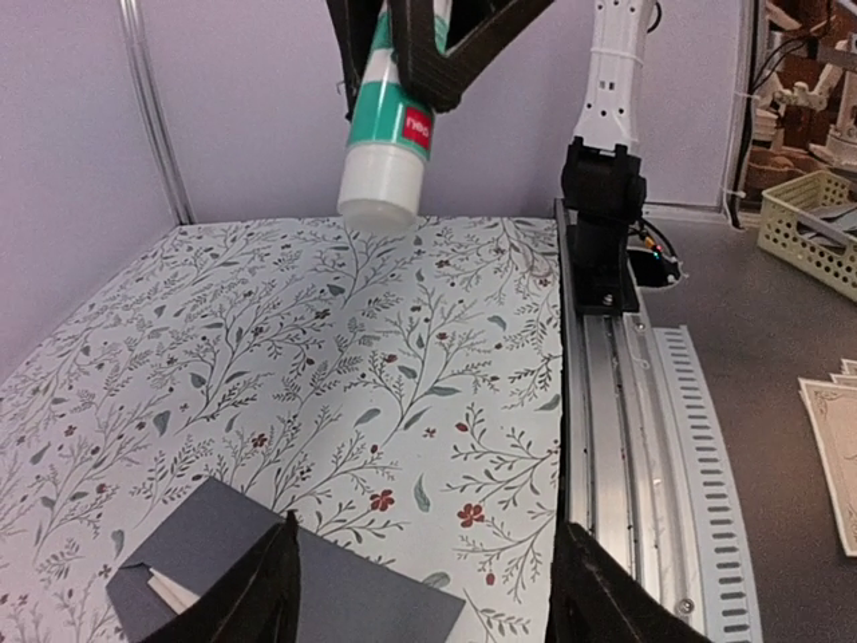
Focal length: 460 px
I need the offset from my fingertips to the glue stick @ [388, 153] along my own left/right, up/down and forward/back axes.
9 mm to the left, 77 mm up and 52 mm forward in the gripper frame.
What two moves in the plane normal to the approach direction would put the TCP in line with the envelope @ [355, 602]?
I'd say 42 mm to the left and 170 mm down.
how far forward along the tool axis is the envelope @ [355, 602] relative to the finger tips
Approximately 77 mm.
